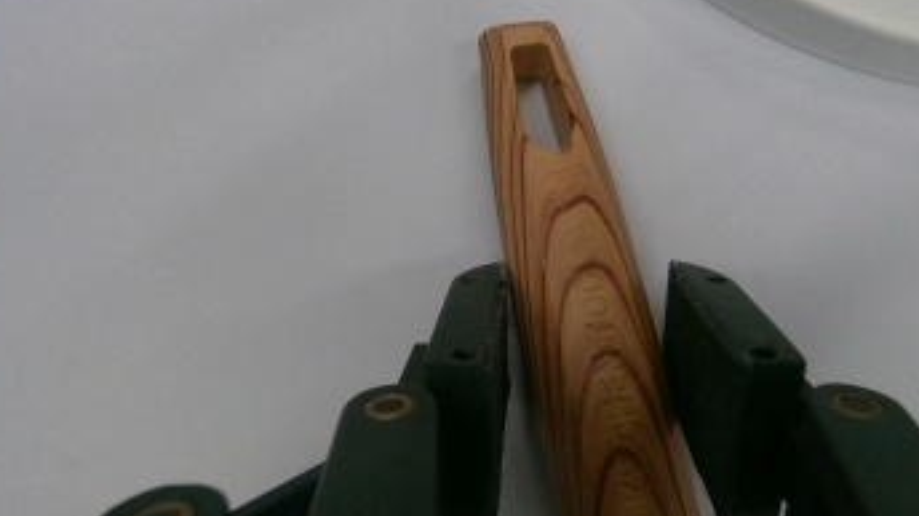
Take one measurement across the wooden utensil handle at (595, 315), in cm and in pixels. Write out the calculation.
Real size: about 1.9 cm
Edge pixels: (522, 333), (646, 303)
Apparent size = sqrt((646 - 522)^2 + (333 - 303)^2) = 128 px
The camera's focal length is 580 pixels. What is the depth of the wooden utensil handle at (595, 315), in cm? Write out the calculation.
Depth = focal length * real size / apparent size = 580 * 1.9 / 128 = 8.6 cm
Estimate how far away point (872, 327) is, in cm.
10.8
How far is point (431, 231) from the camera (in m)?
0.112
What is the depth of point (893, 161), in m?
0.112
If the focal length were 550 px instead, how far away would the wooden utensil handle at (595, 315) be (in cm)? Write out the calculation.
Depth = focal length * real size / apparent size = 550 * 1.9 / 128 = 8.2 cm
